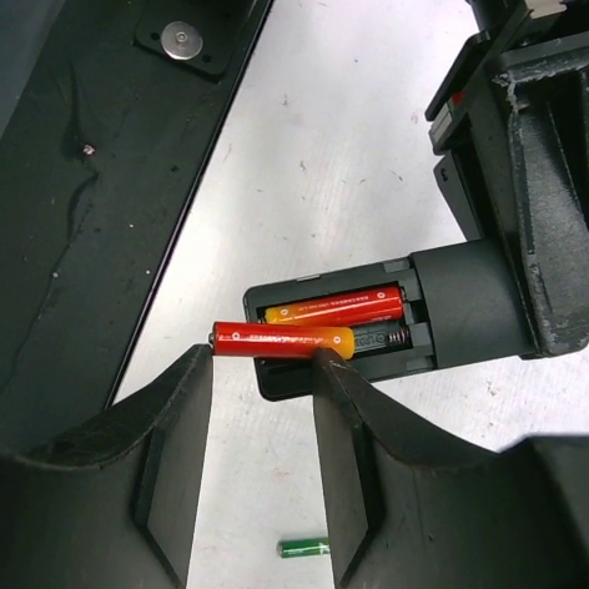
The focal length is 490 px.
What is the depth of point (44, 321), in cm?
32.8
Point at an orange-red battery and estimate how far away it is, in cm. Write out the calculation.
Pixel: (280, 338)
Endpoints: (210, 338), (353, 345)
Size in pixels = √((353 − 210)² + (345 − 338)²) = 143 px
Real size ≈ 4.3 cm
Distance = focal length × real size ÷ size in pixels = 490 × 4.3 ÷ 143 = 14.7 cm
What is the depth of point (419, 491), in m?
0.047
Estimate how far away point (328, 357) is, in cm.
13.2
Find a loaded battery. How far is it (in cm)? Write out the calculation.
Pixel: (336, 303)
Endpoints: (268, 323), (402, 300)
Size in pixels = √((402 − 268)² + (323 − 300)²) = 136 px
Real size ≈ 4.2 cm
Distance = focal length × real size ÷ size in pixels = 490 × 4.2 ÷ 136 = 15.1 cm
